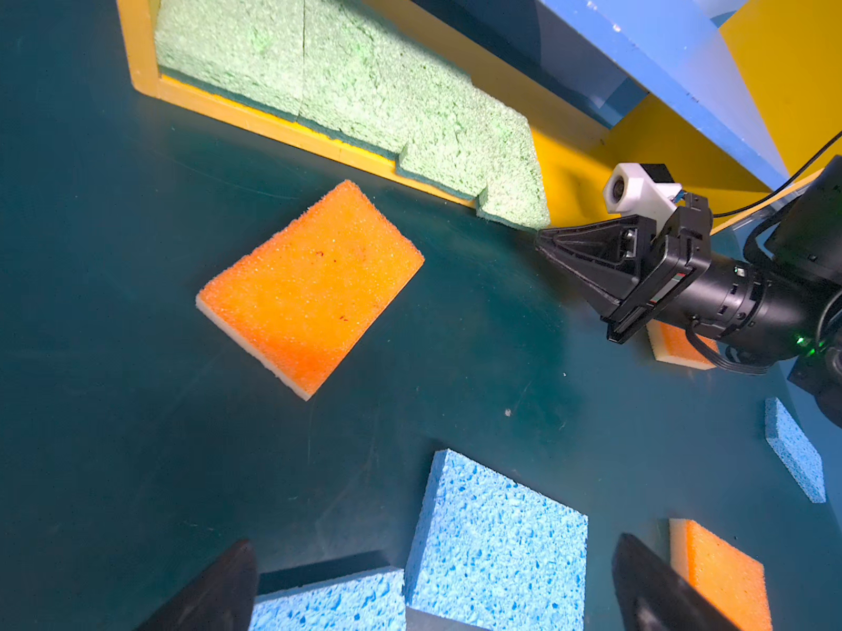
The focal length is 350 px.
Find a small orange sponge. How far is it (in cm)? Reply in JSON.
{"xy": [296, 301], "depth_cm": 18.0}
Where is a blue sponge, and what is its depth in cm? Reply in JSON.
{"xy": [496, 563], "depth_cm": 20.0}
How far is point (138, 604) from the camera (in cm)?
13.4
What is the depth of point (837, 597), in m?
0.439
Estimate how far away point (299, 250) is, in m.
0.188
